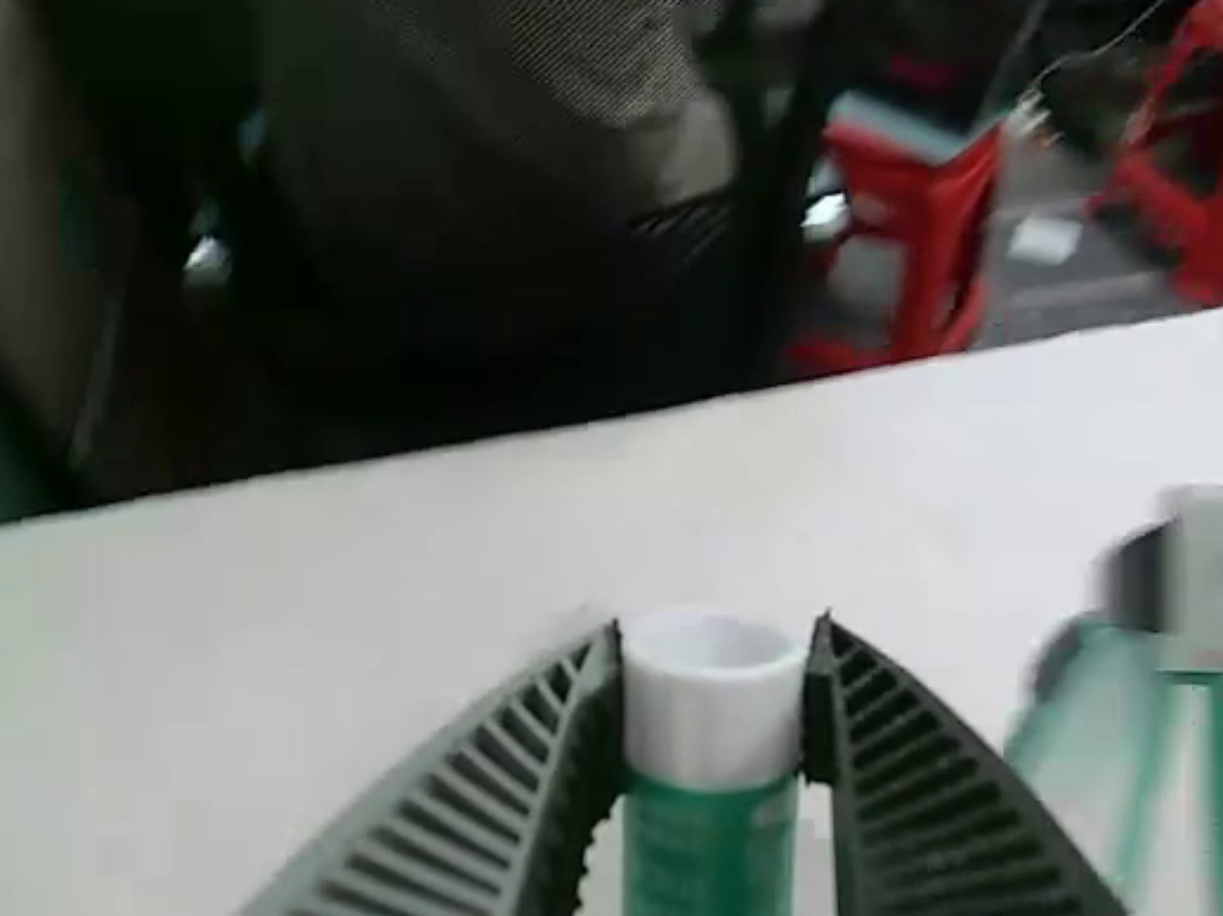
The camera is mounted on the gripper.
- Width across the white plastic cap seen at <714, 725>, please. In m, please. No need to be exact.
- about 0.02 m
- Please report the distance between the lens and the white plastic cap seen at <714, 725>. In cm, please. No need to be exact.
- about 12 cm
